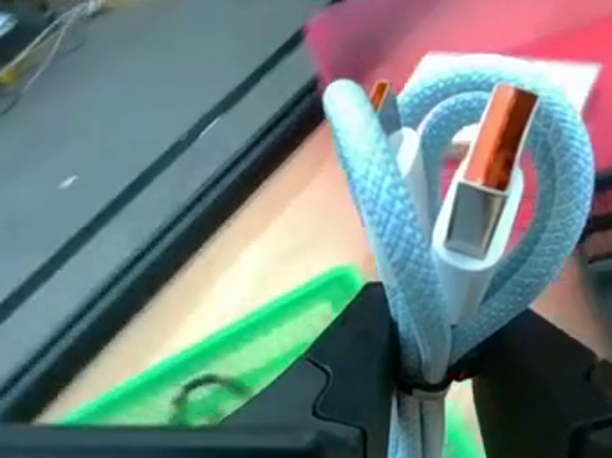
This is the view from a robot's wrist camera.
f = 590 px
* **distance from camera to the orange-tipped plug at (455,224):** 2.9 inches
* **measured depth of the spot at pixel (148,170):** 76.8 inches
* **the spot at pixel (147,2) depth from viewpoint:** 115.3 inches
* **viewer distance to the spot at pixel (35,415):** 12.3 inches
